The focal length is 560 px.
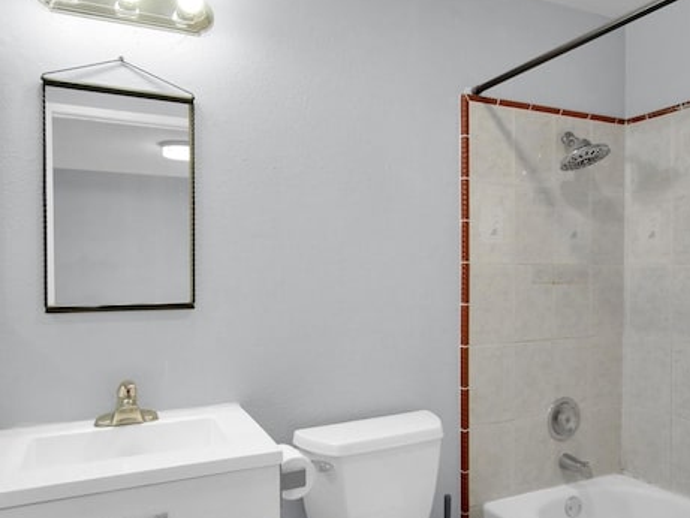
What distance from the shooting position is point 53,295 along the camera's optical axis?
165 cm

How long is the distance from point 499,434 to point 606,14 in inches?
75.0

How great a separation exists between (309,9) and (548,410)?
5.95 feet

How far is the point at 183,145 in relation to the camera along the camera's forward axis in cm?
178

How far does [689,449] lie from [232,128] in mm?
2139

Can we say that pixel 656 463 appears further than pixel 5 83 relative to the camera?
Yes

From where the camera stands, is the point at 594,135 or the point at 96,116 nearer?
the point at 96,116

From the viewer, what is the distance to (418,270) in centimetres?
209

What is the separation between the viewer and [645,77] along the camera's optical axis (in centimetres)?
242

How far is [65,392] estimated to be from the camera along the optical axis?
1661mm

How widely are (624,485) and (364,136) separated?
1834 mm

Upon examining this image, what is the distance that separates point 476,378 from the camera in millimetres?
2158

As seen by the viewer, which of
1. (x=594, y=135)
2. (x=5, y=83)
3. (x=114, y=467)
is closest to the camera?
(x=114, y=467)

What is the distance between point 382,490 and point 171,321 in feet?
2.82

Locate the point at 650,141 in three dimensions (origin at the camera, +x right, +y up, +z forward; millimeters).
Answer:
(1344, 517, 2381)

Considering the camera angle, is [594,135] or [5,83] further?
[594,135]

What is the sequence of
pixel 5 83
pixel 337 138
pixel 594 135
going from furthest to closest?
pixel 594 135
pixel 337 138
pixel 5 83

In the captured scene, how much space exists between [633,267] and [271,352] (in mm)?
1657

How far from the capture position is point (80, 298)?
1.67 metres

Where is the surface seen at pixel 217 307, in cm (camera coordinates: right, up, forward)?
(-41, -16, 182)

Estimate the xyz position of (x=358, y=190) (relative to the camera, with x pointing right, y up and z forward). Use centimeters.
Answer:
(5, 24, 200)

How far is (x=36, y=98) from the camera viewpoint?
1649 millimetres

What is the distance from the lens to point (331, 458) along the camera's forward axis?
1.72 meters
